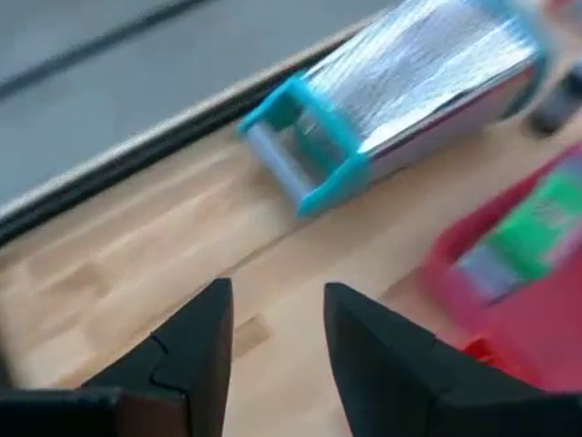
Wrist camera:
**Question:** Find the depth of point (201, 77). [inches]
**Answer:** 63.0 in

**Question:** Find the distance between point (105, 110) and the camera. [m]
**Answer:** 1.505 m

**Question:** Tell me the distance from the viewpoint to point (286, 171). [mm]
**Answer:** 397 mm

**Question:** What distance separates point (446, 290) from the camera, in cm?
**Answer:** 38.6 cm

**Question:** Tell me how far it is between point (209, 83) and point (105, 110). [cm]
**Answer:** 38.5 cm

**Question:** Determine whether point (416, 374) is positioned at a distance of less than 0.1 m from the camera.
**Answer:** yes

